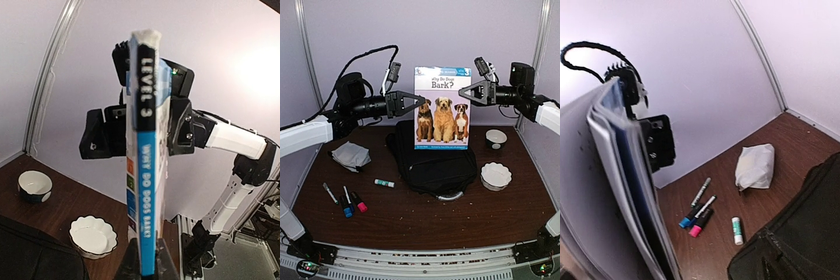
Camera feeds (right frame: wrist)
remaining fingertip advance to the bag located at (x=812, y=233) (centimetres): 14
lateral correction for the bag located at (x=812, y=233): right
